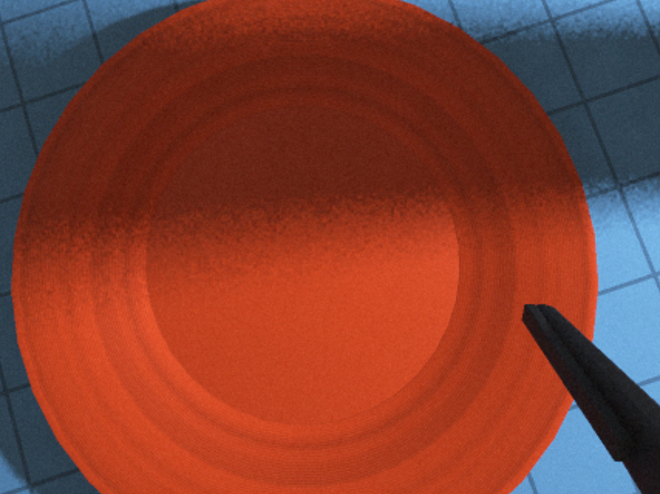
To get the point at (319, 457) straight ahead of the gripper, up or down in its camera view?

down

Measure the sideways offset of the point at (231, 113) from the jaws. (Unit: centimetres)

left: 1.9

Vertically, in the gripper's view, how far is the point at (231, 113) from the jaws' center line, in centimetres?

up: 0.1

I need the approach-axis distance from the fingertips to the plate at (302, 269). (Unit: centimetres)

11.9

Is the gripper going to be short of the point at (319, 457) even after moving 6 centimeters in the direction it points? Answer yes or no.

Yes

